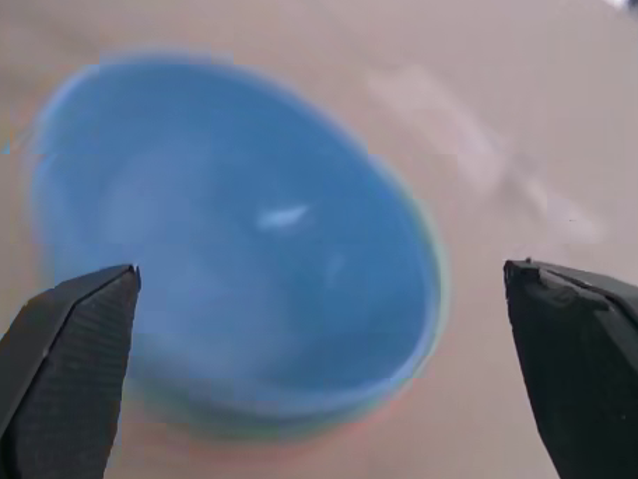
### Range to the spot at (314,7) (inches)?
17.6 in

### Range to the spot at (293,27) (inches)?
16.4 in

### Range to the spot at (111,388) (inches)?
3.3 in

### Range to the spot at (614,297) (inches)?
3.0 in

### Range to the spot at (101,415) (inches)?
3.2 in

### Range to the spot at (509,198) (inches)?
14.6 in

